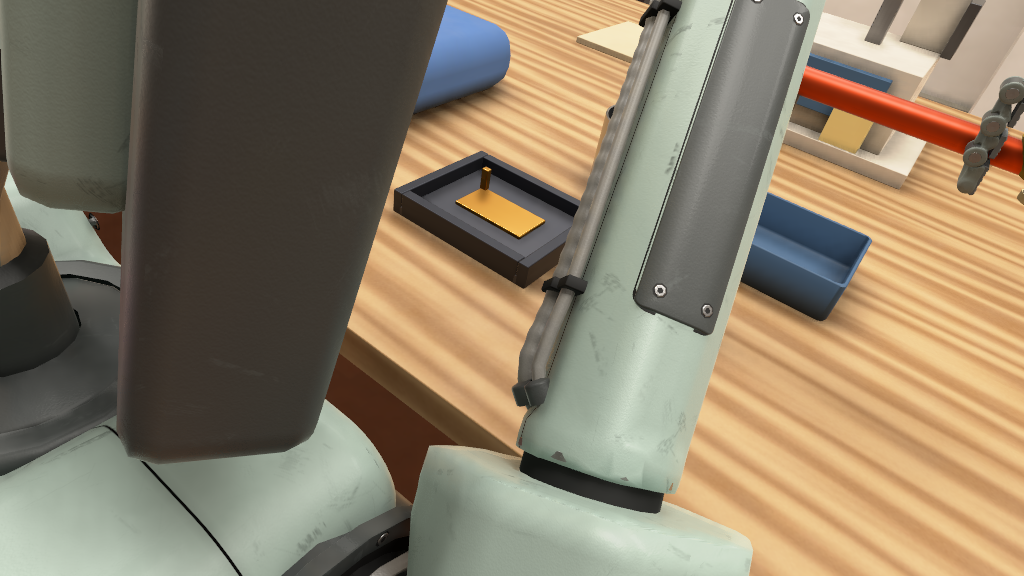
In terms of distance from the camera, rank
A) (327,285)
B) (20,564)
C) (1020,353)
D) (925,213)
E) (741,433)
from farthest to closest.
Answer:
(925,213) → (1020,353) → (741,433) → (20,564) → (327,285)

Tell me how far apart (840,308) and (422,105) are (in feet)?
2.287

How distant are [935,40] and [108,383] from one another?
147.6 cm

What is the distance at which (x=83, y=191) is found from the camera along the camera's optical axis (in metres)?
0.112

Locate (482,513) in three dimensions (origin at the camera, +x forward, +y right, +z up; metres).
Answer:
(0.148, -0.007, -0.054)

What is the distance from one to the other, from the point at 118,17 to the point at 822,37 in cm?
132.7

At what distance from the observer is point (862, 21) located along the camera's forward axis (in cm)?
377.3

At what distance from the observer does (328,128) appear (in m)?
0.076

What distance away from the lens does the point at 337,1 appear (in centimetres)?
6.7

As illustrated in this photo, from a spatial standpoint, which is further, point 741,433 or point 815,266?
point 815,266

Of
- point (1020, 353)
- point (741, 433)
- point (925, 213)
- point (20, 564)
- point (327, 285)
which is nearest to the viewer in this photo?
point (327, 285)

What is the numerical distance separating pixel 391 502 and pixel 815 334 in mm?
697

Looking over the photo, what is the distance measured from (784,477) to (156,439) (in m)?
0.597

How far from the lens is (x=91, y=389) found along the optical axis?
8.15 inches

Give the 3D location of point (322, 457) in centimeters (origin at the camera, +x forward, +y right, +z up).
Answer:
(18.2, -5.6, -5.0)

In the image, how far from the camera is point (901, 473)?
608mm

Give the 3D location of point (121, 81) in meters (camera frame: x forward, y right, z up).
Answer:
(0.103, -0.065, 0.034)

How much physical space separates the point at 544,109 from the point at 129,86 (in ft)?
3.638

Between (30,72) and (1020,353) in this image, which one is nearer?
(30,72)

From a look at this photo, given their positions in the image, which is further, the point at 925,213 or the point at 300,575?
the point at 925,213

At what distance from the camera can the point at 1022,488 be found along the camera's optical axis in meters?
0.617

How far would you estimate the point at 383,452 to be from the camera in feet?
4.747

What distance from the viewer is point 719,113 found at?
18.3cm
